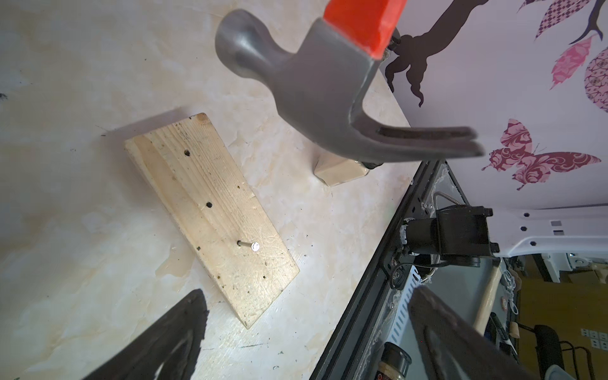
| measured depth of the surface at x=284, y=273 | 0.243 m. |
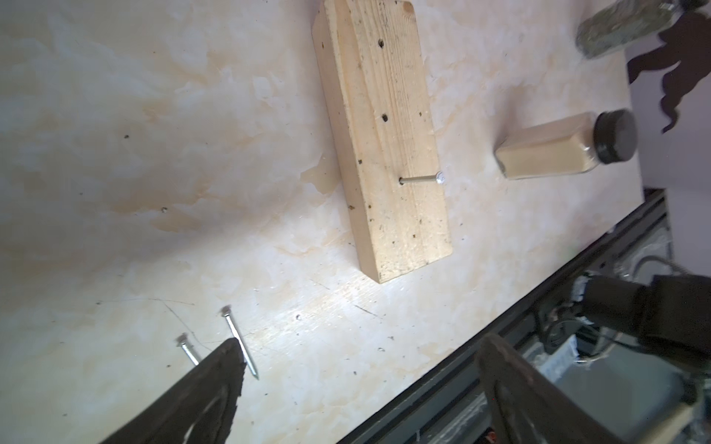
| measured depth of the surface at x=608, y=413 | 0.404 m. |
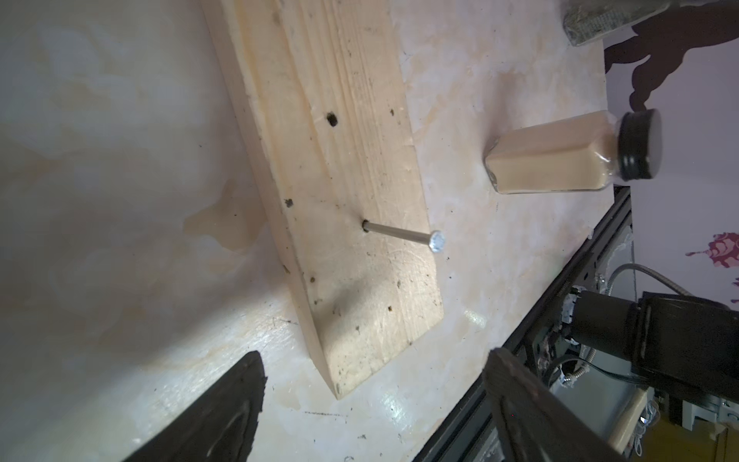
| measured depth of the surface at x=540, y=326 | 0.297 m. |
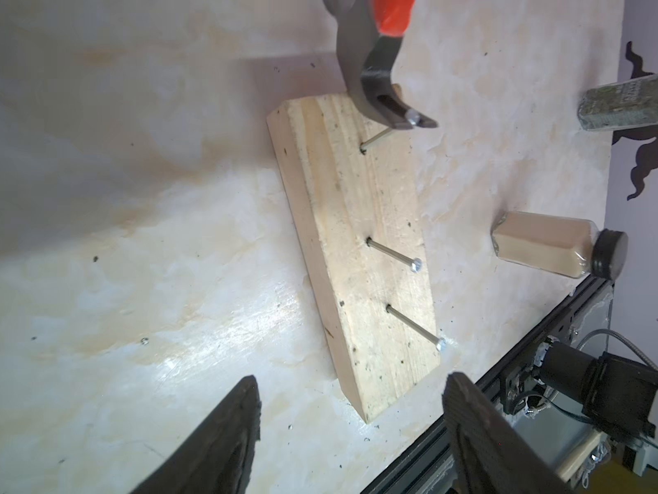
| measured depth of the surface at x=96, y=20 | 0.131 m. |
